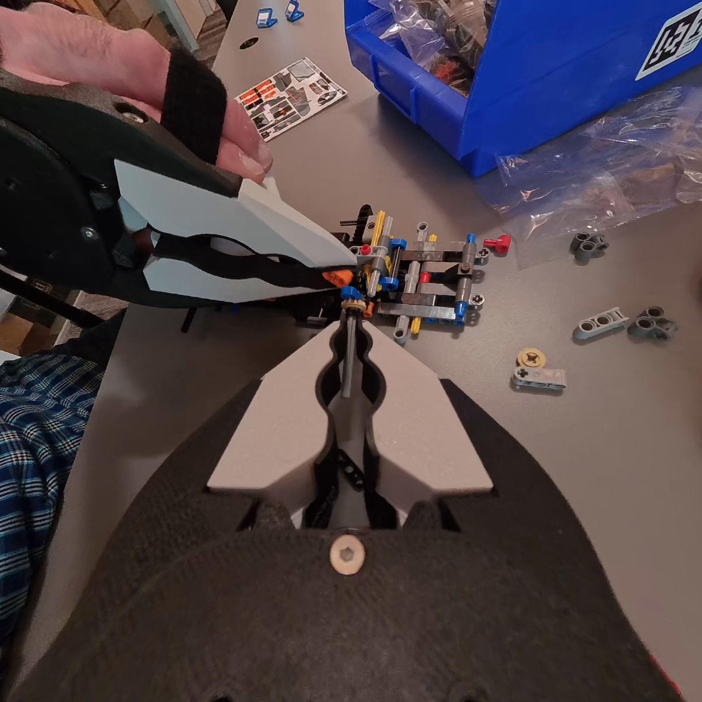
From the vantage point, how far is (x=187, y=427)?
0.195 metres

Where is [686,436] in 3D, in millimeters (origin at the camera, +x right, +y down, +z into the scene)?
(143, 36, 126)

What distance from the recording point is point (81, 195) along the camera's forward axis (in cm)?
10.8

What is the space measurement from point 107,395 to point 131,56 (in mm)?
213

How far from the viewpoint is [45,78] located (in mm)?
110

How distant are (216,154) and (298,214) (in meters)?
0.040

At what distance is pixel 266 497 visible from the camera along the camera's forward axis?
6.2cm

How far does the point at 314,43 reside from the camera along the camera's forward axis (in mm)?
411

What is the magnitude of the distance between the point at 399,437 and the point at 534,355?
4.57 inches

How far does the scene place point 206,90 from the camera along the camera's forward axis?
0.117 meters

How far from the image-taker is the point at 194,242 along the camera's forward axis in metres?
0.143

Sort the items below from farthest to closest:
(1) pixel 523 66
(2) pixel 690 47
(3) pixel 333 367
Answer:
1. (2) pixel 690 47
2. (1) pixel 523 66
3. (3) pixel 333 367

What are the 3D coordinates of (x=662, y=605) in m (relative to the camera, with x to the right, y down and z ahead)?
(0.113, 0.093, 0.107)

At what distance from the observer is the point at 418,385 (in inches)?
3.65

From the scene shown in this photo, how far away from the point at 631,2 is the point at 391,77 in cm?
14.4

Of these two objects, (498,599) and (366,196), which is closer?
(498,599)

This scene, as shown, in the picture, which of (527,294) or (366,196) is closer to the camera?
(527,294)

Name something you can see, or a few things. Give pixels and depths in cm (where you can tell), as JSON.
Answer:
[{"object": "grey axle", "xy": [348, 361]}, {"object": "grey beam", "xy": [539, 380], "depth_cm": 14.4}, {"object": "tan disc", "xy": [531, 357], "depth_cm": 15.5}, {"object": "grey table", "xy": [380, 159], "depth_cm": 26.2}, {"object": "tan gear", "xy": [353, 305], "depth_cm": 14.7}, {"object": "sticker sheet", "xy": [290, 97], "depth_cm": 35.9}]
